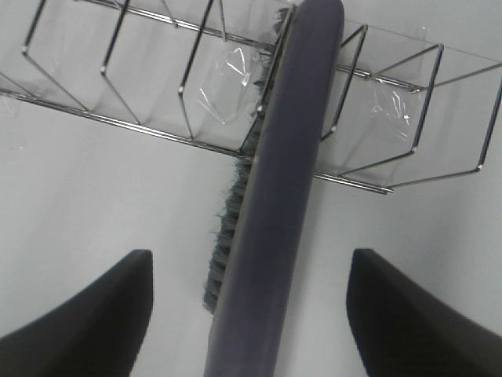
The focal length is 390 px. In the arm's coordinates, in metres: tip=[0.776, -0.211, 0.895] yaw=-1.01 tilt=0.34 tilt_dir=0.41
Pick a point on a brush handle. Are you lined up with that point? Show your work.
Brush handle: at (245, 338)
Spot straight below the gripper: (241, 238)
Error right in the image ≈ 0.002 m
Error up in the image ≈ -0.038 m
Image right, in the arm's axes = (cos(yaw), sin(yaw)) = (cos(-1.01), sin(-1.01)) = (0.532, -0.847)
Image up, in the arm's axes = (-sin(yaw), cos(yaw)) = (0.847, 0.532)
Move = error right · image right + error up · image up = 0.002 · (0.532, -0.847) + (-0.038) · (0.847, 0.532) = (-0.031, -0.022) m
New position = tip + move = (0.776, -0.211) + (-0.031, -0.022) = (0.745, -0.233) m
Distance to move = √((-0.031)² + (-0.022)²) = 0.038 m
Lined up (within 0.02 m)? 0.038 ≥ 0.02, so no
